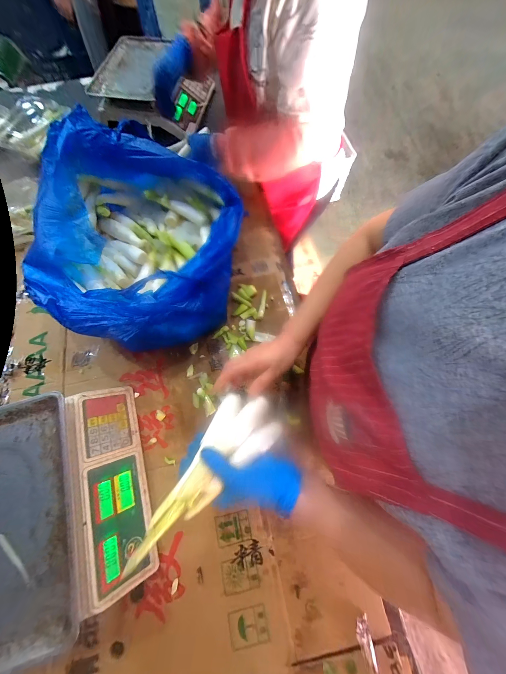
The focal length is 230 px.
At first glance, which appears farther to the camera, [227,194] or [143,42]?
[143,42]

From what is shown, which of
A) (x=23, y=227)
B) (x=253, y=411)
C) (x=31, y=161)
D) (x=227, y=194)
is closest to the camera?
(x=253, y=411)

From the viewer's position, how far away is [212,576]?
1.304 ft

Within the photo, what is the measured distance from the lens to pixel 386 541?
26.5 centimetres

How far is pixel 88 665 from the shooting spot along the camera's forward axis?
361 mm

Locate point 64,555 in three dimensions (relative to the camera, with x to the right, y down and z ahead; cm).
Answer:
(-27.1, 31.4, 32.7)

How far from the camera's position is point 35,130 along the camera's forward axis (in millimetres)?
734

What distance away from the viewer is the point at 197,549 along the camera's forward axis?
1.348 feet

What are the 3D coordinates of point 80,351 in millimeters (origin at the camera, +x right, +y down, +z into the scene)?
(-395, 33, 521)

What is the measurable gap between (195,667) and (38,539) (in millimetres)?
313

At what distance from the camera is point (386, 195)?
1.620m

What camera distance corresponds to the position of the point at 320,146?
584mm

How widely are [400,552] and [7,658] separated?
1.640ft

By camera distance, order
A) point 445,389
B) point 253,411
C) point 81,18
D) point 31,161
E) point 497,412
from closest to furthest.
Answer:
point 497,412
point 445,389
point 253,411
point 31,161
point 81,18

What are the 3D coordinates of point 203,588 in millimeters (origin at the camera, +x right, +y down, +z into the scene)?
(-85, 436, 394)

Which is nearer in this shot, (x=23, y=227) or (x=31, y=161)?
(x=23, y=227)

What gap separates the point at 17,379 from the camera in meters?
0.497

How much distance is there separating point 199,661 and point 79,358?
576 mm

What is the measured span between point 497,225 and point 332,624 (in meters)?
0.597

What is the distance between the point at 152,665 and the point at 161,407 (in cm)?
39.1

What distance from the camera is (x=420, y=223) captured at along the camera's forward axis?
0.224m

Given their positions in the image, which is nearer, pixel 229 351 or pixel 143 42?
pixel 229 351

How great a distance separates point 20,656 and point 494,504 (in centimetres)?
55.1
